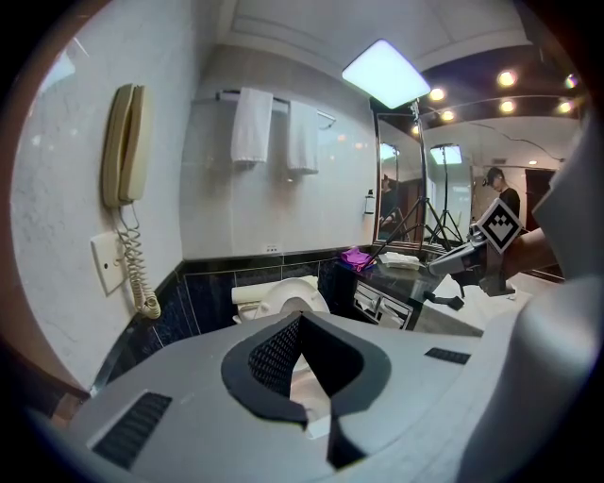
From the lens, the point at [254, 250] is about 65.0 centimetres away.
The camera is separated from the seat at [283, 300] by 52.4 centimetres.
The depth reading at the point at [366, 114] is 80.8 centimetres.
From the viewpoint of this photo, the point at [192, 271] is 53.9 centimetres away.
